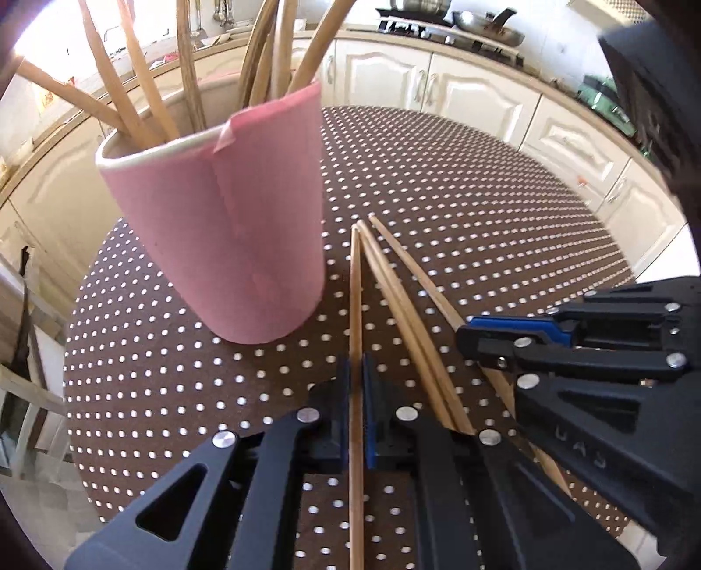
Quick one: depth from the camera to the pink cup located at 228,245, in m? 0.082 metres
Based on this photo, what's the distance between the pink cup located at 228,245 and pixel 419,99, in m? 1.049 metres
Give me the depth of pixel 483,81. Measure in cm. 62.7 centimetres
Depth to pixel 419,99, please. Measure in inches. 31.3 inches
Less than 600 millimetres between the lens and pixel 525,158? Yep
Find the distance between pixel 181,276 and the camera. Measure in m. 0.091 metres
